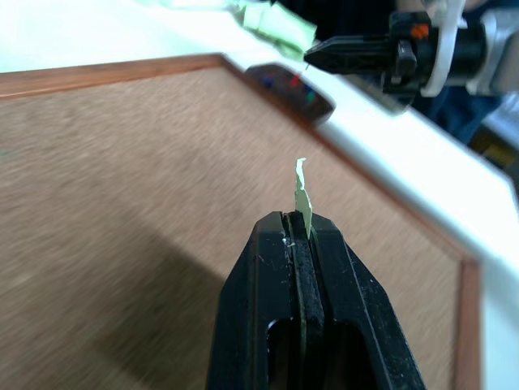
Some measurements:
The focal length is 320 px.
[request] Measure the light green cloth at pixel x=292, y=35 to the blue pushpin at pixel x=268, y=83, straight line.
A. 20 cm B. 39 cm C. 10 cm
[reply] A
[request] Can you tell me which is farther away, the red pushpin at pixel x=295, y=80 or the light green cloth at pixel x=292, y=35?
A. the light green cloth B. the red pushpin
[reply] A
